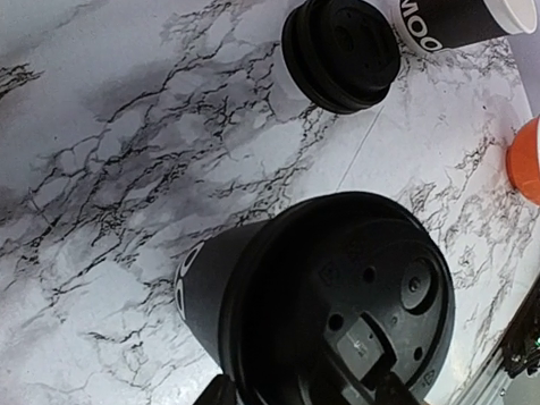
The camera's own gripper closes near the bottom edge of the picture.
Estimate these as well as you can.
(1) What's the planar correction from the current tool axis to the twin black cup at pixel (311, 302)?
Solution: The gripper should go 1 mm to the right and 22 mm up.
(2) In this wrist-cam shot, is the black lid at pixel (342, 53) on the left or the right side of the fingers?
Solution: I'd say right.
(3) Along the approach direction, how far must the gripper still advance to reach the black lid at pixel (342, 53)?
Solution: Close to 185 mm.
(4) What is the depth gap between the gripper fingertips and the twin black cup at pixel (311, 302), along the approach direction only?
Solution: Something like 11 mm.
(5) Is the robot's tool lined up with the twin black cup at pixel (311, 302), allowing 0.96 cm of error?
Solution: No.
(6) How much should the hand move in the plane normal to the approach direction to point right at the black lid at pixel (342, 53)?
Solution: The alignment correction needed for the black lid at pixel (342, 53) in the end effector's frame is 24 mm to the right and 70 mm up.
